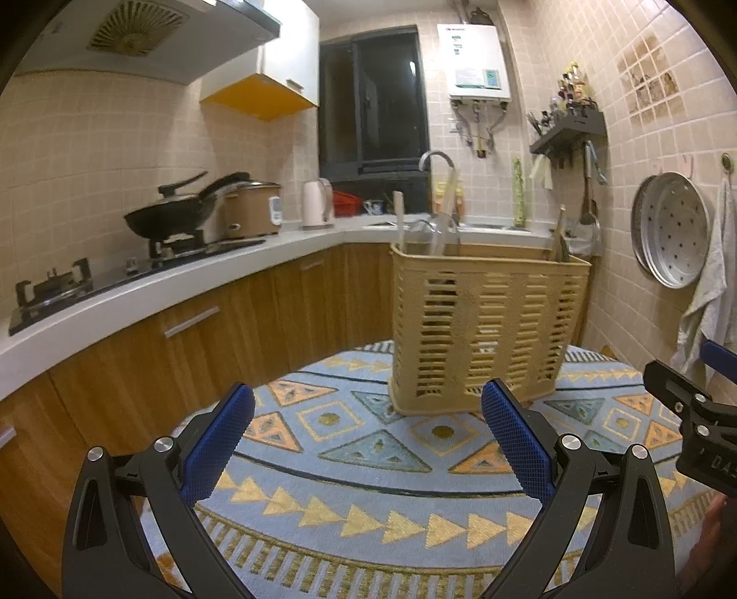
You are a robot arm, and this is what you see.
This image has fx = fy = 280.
Does pixel [336, 273] or the white counter seen at [138, 290] sit farther from the camera? Answer "absent" if you can't see it.
Answer: pixel [336, 273]
What's the depth to the beige slatted utensil basket? Report lengths in cm. Answer "absent" if you can't see it.
Answer: approx. 21.6 cm
Depth estimate for the blue patterned cloth seen at [369, 466], please. Report lengths in cm. Answer "absent" if you can't see it.
Answer: approx. 19.3 cm
pixel [410, 530] further than 9 cm from cam
Answer: yes
what depth is pixel [423, 161] at
Report lengths in cm.
Answer: approx. 117.2 cm
